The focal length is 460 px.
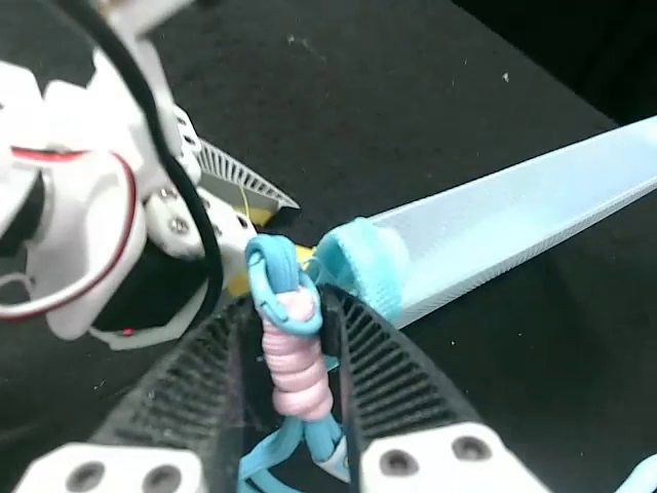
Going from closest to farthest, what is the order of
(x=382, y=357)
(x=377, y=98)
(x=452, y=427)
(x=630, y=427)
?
(x=452, y=427) → (x=382, y=357) → (x=630, y=427) → (x=377, y=98)

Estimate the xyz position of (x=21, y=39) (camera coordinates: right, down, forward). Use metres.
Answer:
(-0.218, -0.145, 0.335)

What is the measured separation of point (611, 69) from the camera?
64.3cm

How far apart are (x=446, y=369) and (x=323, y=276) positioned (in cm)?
12.9

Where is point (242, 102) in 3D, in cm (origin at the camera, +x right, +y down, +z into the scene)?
(-5.8, -10.1, 33.9)

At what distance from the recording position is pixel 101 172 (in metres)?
0.111

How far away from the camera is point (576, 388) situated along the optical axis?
0.842 ft

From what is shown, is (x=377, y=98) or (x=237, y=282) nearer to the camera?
(x=237, y=282)

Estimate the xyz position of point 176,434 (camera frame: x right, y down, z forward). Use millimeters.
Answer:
(-25, 33, 80)

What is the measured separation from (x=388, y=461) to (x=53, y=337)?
199 millimetres

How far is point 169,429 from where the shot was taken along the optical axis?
81 millimetres

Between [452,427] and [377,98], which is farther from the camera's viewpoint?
[377,98]

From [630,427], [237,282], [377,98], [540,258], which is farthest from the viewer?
[377,98]

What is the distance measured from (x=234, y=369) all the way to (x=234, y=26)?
0.364m

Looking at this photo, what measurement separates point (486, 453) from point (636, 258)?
12.31 inches

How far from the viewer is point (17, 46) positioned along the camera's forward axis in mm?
329

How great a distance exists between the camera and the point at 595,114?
42.2 cm

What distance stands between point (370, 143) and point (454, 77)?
13.1 cm

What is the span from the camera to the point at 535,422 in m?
0.241

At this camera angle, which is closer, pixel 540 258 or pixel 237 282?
pixel 237 282

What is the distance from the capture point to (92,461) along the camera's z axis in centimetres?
7.3

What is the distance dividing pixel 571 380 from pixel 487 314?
0.055 m

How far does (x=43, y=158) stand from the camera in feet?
0.356
